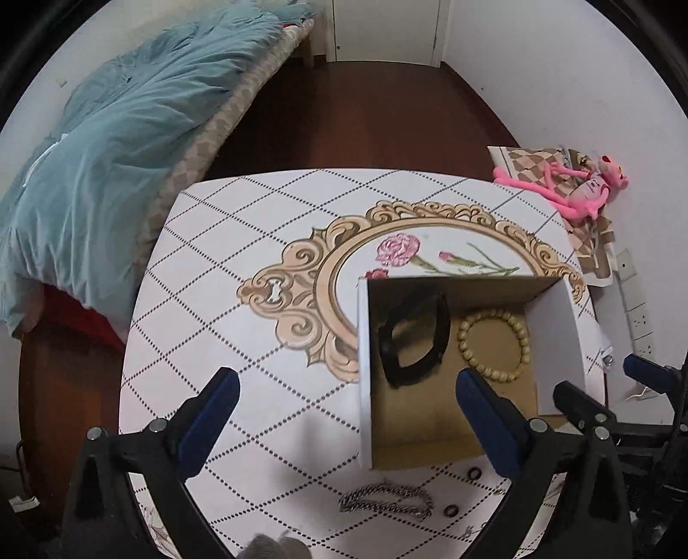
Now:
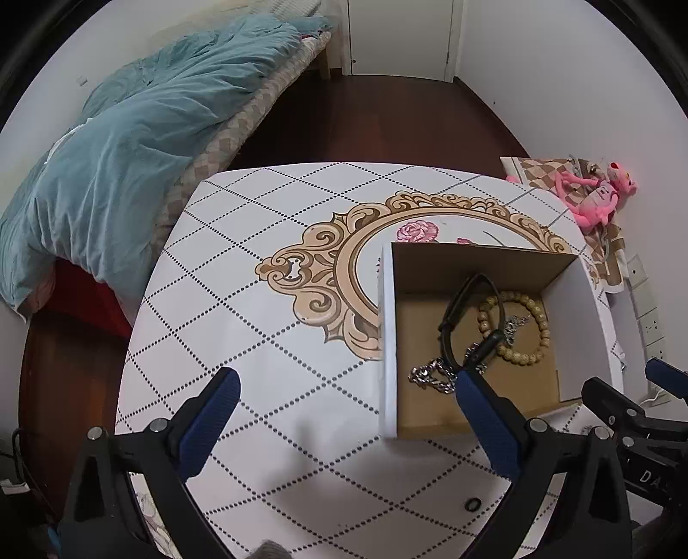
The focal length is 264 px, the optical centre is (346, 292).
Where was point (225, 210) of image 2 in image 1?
[205, 226]
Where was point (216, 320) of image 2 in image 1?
[203, 344]
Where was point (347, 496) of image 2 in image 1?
[335, 505]
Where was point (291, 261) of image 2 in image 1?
[272, 283]
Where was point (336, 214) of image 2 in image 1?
[315, 229]
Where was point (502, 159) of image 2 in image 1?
[490, 149]
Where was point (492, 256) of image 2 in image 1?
[471, 282]
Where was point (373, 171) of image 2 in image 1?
[354, 179]
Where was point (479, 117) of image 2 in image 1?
[467, 103]
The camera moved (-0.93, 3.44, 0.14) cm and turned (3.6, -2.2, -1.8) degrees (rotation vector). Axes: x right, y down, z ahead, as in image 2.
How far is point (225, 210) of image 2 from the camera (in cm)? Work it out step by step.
In image 1: (205, 226)
Lens distortion: too large to triangulate
Depth by eye ≈ 29.2 cm
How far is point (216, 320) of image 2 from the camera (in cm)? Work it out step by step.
In image 1: (203, 344)
Lens distortion: too large to triangulate
Depth by eye ≈ 22.6 cm
